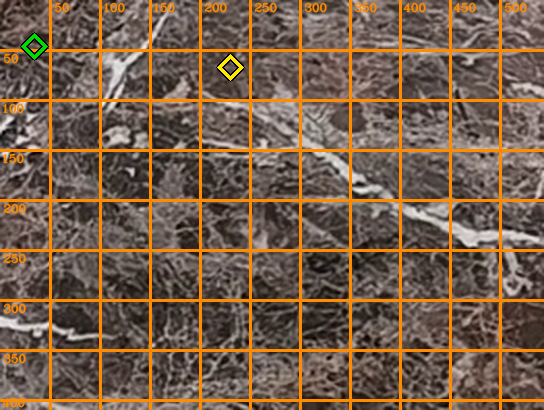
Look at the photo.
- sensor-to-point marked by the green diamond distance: 37.6 cm
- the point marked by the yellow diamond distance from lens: 33.5 cm
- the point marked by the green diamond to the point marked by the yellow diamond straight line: 12.3 cm
